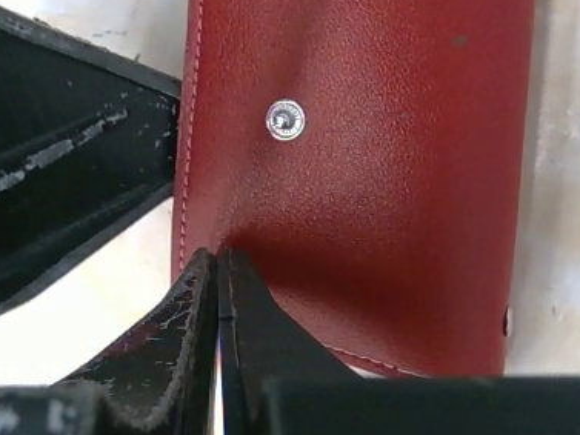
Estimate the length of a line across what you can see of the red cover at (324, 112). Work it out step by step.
Physical size ~ 7.3 cm
Edges: (181, 102), (524, 128)
Apparent size = sqrt((524 - 181)**2 + (128 - 102)**2) = 344 px
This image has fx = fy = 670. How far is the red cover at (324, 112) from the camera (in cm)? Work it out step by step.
Depth = focal length * physical size / apparent size = 670 * 7.3 / 344 = 14.2 cm
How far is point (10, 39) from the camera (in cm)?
13.1
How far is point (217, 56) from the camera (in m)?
0.147
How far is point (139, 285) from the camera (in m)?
0.205
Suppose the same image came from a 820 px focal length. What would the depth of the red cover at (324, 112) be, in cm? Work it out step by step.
Depth = focal length * physical size / apparent size = 820 * 7.3 / 344 = 17.4 cm
